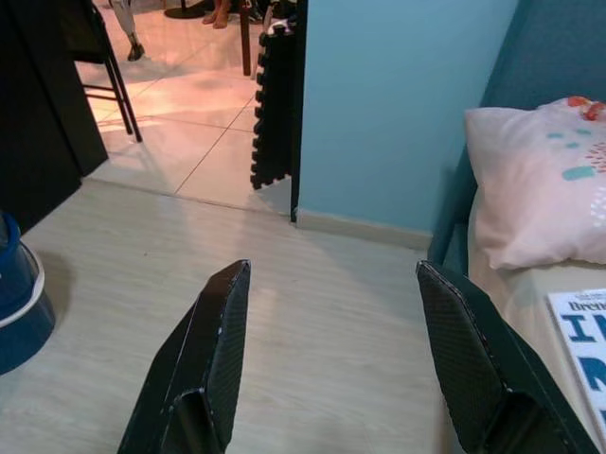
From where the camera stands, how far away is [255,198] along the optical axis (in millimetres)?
1329

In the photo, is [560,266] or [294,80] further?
[294,80]

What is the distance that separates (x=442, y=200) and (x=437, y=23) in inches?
17.47

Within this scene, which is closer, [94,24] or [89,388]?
[89,388]

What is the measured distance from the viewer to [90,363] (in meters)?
0.870

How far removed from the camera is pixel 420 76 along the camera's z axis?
86.9 centimetres

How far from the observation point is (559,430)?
6.3 centimetres

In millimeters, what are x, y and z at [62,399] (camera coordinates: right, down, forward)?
(-515, 377, 819)

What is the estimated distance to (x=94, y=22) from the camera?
1.206 meters

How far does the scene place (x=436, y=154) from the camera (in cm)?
96.9

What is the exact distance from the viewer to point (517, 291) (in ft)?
1.795

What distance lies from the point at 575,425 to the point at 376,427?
2.777ft

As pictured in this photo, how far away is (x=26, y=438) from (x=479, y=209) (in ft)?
3.176

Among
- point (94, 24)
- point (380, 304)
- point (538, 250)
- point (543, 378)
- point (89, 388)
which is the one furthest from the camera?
point (94, 24)

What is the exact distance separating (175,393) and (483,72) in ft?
3.100

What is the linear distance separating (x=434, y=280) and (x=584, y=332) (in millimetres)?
476

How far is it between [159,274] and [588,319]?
0.952m

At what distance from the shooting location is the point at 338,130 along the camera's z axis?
999 mm

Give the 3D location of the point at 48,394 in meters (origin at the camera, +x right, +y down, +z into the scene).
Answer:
(-0.546, 0.369, 0.824)

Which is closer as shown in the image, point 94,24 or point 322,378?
point 322,378

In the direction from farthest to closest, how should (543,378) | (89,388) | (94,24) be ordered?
(94,24)
(89,388)
(543,378)

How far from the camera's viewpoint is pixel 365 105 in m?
0.941

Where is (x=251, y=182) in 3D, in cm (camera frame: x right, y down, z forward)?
(-18.5, -14.4, 136.1)
